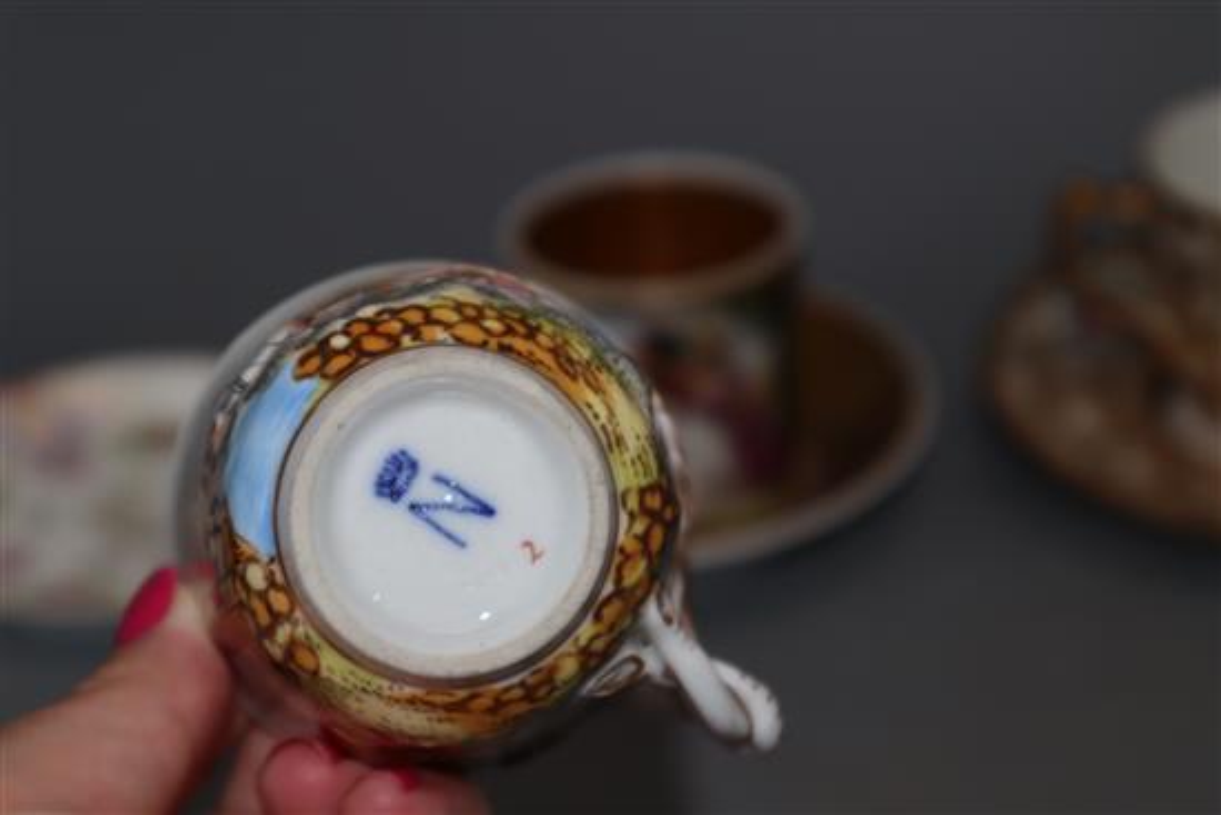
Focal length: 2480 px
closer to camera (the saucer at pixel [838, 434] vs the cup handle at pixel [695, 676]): The cup handle.
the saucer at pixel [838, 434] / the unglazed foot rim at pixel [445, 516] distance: 0.204 metres.
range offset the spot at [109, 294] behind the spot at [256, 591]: 0.268 metres.
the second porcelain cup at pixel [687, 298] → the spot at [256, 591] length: 0.153 metres.
